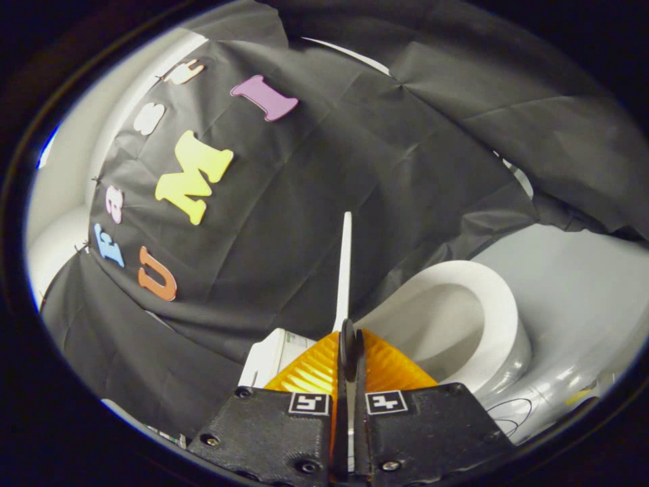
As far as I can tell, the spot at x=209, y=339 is 1157 millimeters from the camera.
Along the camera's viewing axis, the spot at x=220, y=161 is 807 millimeters out.
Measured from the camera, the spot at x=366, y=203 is 949 millimeters away.
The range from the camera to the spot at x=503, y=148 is 481 millimeters.
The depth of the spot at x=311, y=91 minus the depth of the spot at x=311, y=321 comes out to -461 millimeters.
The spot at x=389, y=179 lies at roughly 905 millimeters from the camera.
